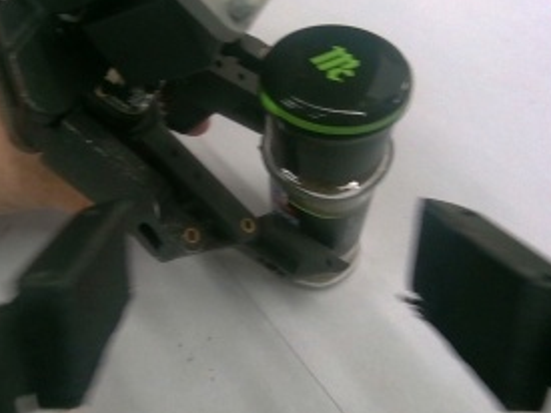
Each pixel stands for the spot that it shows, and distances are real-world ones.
Q: Could you work out the distance between pixel (x=277, y=197) and pixel (x=249, y=237)? Tell me briefly.
A: ~0.017 metres
Q: Could you work out the distance between pixel (x=19, y=215) and pixel (x=225, y=175)? Tell me briefly.
A: ~0.112 metres
Q: Could you work out the distance between pixel (x=155, y=23) and pixel (x=335, y=53)? Tell me briefly.
A: ~0.050 metres
Q: Which is nearer to us in this shot, pixel (x=335, y=53) or pixel (x=19, y=215)? Tell me briefly.
A: That would be pixel (x=335, y=53).
Q: From where this photo was taken, how far away is pixel (x=143, y=163)? Tell me briefly.
A: 0.121 metres or so.
Q: Please report the distance between the lens and pixel (x=225, y=175). Tell me briefly.
A: It's 0.232 metres away.
Q: Along the viewing direction, how far away is pixel (x=249, y=237)? Tell me briefly.
A: Depth: 0.143 metres.
